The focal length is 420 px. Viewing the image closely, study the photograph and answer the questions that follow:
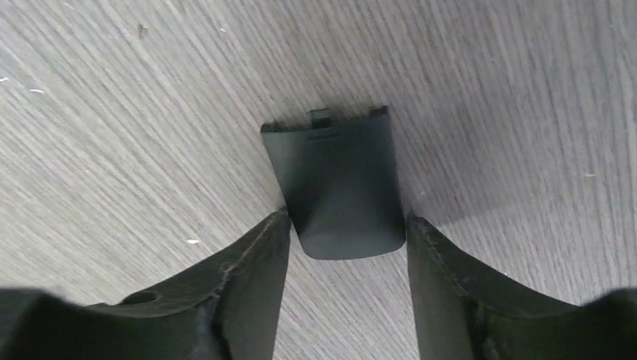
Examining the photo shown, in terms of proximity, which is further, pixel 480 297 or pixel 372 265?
pixel 372 265

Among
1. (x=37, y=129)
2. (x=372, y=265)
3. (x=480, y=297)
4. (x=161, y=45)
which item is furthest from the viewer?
(x=372, y=265)

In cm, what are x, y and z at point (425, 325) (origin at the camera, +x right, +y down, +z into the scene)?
(2.7, 3.7, 10.4)

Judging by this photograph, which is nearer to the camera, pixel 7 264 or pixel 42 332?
pixel 42 332

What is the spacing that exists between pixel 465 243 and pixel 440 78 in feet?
0.226

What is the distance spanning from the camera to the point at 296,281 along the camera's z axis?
174 millimetres

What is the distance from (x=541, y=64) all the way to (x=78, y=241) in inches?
6.81

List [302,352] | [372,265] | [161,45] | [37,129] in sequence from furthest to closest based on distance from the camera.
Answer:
[302,352] → [372,265] → [37,129] → [161,45]

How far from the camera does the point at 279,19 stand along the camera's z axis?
0.108 metres

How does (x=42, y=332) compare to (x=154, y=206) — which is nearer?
(x=42, y=332)

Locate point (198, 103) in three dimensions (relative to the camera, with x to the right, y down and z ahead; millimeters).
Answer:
(-35, -22, 126)

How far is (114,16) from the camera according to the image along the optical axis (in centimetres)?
11.2

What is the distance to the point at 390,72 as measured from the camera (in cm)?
11.4

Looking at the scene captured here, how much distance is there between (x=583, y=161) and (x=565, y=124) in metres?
0.017

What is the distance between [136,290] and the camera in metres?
0.185

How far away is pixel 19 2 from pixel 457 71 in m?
0.115

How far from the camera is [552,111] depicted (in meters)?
0.117

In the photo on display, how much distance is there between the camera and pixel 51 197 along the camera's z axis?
6.09 inches

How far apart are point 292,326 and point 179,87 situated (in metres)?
0.121

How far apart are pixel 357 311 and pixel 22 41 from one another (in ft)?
0.495

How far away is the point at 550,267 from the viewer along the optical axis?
0.158 metres

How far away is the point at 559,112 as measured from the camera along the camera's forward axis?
11.7 centimetres

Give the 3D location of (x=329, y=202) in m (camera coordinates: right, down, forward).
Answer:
(0.004, 0.007, 0.139)
